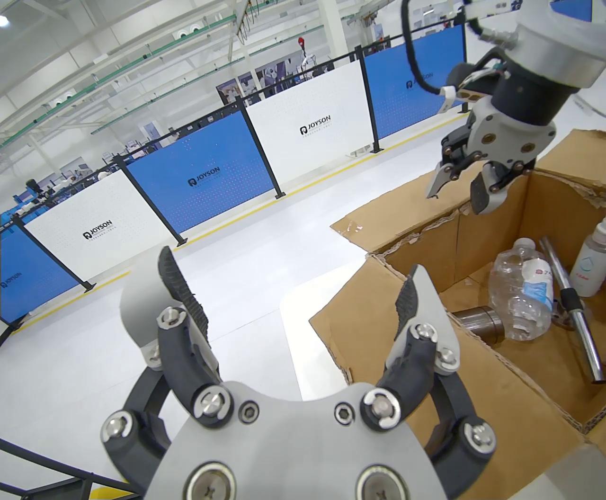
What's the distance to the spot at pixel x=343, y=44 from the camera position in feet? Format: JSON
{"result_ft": 8.2}
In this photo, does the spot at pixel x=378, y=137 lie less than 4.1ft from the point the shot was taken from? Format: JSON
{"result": false}
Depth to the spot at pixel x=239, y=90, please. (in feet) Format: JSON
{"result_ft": 25.8}
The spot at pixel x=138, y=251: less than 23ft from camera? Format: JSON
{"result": true}
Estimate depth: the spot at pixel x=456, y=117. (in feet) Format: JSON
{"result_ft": 9.5}
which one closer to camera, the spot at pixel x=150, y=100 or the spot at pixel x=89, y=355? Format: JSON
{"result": "spot at pixel x=89, y=355"}
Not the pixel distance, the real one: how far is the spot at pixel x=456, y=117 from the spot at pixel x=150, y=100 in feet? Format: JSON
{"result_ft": 29.4}
